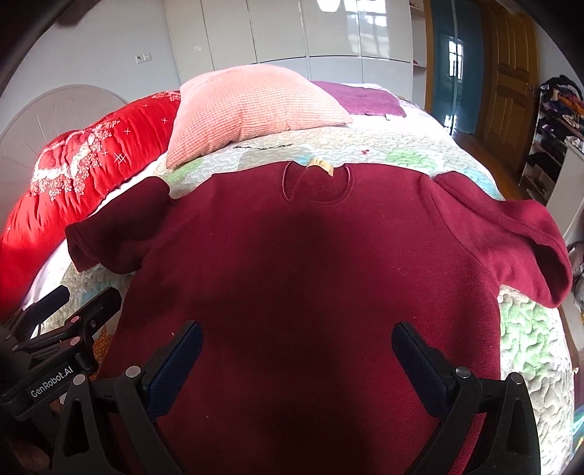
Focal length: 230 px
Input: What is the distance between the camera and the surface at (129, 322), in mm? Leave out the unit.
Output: 169
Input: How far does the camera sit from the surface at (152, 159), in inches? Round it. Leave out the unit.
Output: 19
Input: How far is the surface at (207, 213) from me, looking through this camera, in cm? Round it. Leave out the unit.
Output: 26
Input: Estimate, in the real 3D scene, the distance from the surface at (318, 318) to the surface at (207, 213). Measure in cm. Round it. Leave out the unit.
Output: 19
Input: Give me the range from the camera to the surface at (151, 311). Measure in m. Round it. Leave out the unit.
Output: 0.17
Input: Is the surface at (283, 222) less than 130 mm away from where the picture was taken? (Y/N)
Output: N
